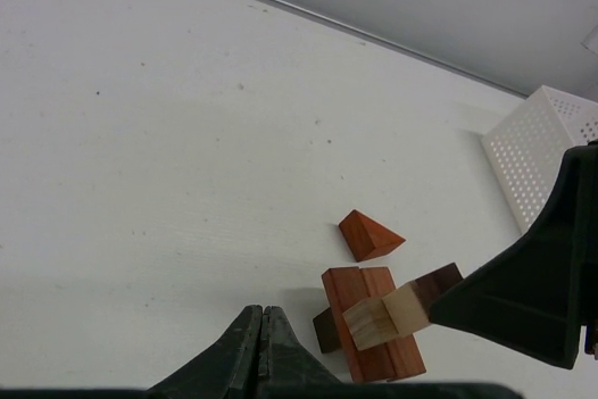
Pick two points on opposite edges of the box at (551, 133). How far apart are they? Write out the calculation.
True size ≈ 16.5 cm
Edge pixels: (501, 187), (585, 98)
Size in pixels = √((585 - 501)² + (187 - 98)²) = 122 px
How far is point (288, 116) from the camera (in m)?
0.454
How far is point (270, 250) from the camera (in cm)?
36.7
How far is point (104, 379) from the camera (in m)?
0.270
